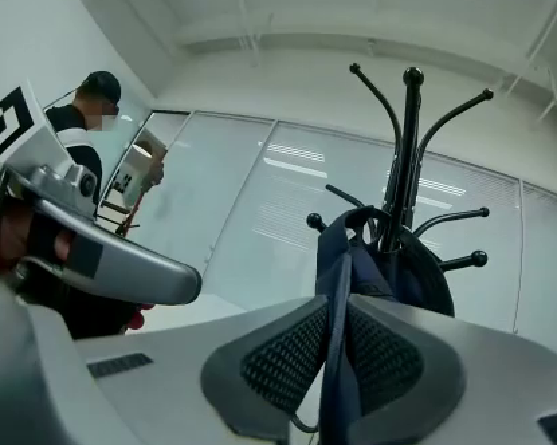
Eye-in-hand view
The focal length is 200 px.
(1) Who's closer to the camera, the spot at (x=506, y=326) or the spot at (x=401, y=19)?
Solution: the spot at (x=506, y=326)
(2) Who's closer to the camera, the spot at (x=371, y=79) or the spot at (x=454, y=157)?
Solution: the spot at (x=454, y=157)
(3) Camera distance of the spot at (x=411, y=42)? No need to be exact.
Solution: 43 in
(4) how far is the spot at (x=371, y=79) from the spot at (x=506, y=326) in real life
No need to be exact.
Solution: 91 in
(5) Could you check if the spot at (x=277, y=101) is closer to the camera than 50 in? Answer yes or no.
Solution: no
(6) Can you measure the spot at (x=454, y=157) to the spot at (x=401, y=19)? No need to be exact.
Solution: 51 in
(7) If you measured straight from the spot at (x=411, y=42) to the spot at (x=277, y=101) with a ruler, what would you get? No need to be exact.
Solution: 53 in
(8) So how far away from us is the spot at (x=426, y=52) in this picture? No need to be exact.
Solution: 46 in
